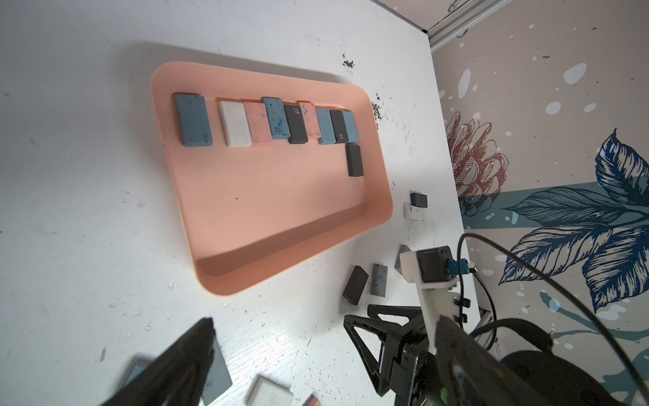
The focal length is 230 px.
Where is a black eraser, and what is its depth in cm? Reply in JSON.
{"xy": [355, 285], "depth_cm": 32.8}
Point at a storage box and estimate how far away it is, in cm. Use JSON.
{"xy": [267, 200], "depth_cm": 26.1}
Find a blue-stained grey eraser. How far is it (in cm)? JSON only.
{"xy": [379, 285], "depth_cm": 35.6}
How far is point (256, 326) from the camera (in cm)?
23.9
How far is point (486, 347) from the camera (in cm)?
57.1
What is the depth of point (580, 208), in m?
0.460
